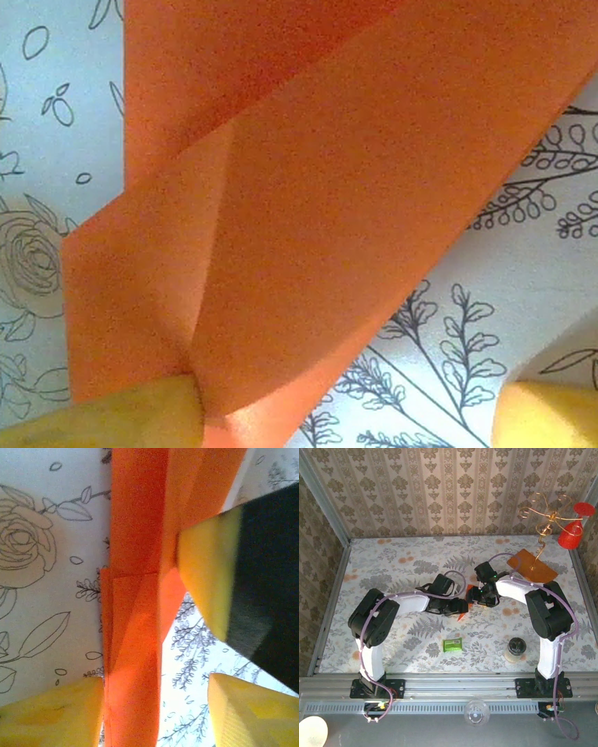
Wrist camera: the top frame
How close are the fingertips to the paper located at x=364, y=111, distance-wise?
Looks like 2.0 in.
